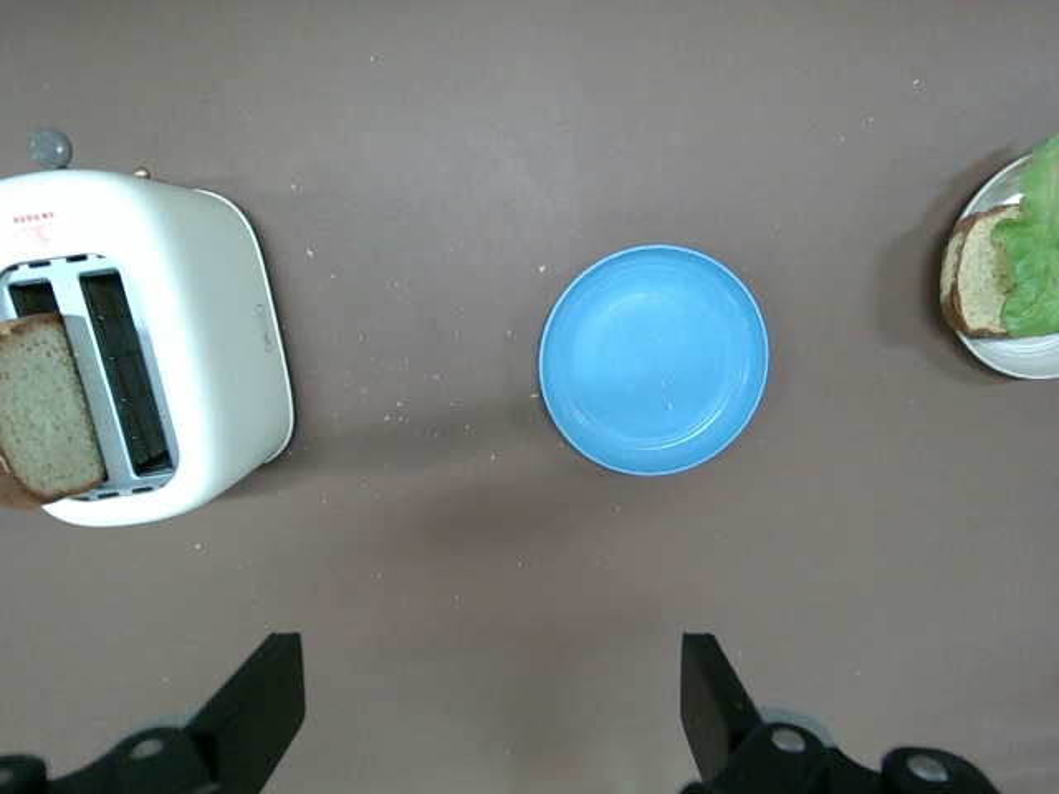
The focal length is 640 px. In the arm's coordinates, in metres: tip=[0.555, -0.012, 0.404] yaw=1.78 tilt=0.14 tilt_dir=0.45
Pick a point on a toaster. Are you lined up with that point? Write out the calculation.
Toaster: at (149, 265)
Spot straight below the gripper: (506, 370)
Error right in the picture ≈ -0.210 m
Error up in the picture ≈ 0.098 m
Picture right, in the arm's axes = (cos(yaw), sin(yaw)) = (cos(1.78), sin(1.78)) = (-0.208, 0.978)
Picture up, in the arm's axes = (-sin(yaw), cos(yaw)) = (-0.978, -0.208)
Move = error right × picture right + error up × picture up = -0.210 × (-0.208, 0.978) + 0.098 × (-0.978, -0.208) = (-0.052, -0.226) m
Target = tip + move = (0.555, -0.012) + (-0.052, -0.226) = (0.503, -0.238) m
Distance to move = √((-0.052)² + (-0.226)²) = 0.232 m
Lined up (within 0.02 m)? 0.232 ≥ 0.02, so no
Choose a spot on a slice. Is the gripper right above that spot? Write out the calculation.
Slice: at (50, 447)
Spot straight below the gripper: (506, 370)
Error right in the picture ≈ -0.260 m
Error up in the picture ≈ -0.003 m
Picture right, in the arm's axes = (cos(yaw), sin(yaw)) = (cos(1.78), sin(1.78)) = (-0.208, 0.978)
Picture up, in the arm's axes = (-sin(yaw), cos(yaw)) = (-0.978, -0.208)
Move = error right × picture right + error up × picture up = -0.260 × (-0.208, 0.978) + (-0.003) × (-0.978, -0.208) = (0.057, -0.254) m
Target = tip + move = (0.555, -0.012) + (0.057, -0.254) = (0.612, -0.266) m
Distance to move = √(0.057² + (-0.254)²) = 0.260 m
Lined up (within 0.02 m)? 0.260 ≥ 0.02, so no
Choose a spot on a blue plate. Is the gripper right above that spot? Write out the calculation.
Blue plate: at (656, 339)
Spot straight below the gripper: (506, 370)
Error right in the picture ≈ 0.131 m
Error up in the picture ≈ 0.024 m
Picture right, in the arm's axes = (cos(yaw), sin(yaw)) = (cos(1.78), sin(1.78)) = (-0.208, 0.978)
Picture up, in the arm's axes = (-sin(yaw), cos(yaw)) = (-0.978, -0.208)
Move = error right × picture right + error up × picture up = 0.131 × (-0.208, 0.978) + 0.024 × (-0.978, -0.208) = (-0.051, 0.123) m
Target = tip + move = (0.555, -0.012) + (-0.051, 0.123) = (0.504, 0.111) m
Distance to move = √((-0.051)² + 0.123²) = 0.133 m
Lined up (within 0.02 m)? 0.133 ≥ 0.02, so no
